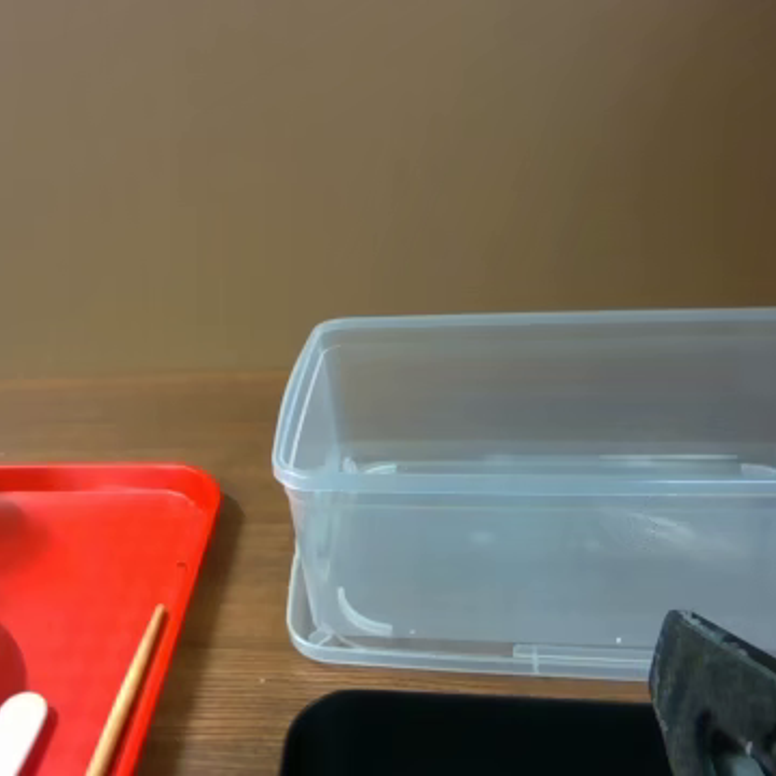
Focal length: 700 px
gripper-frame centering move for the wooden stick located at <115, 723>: left: 88 mm, down: 185 mm
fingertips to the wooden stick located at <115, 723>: 248 mm
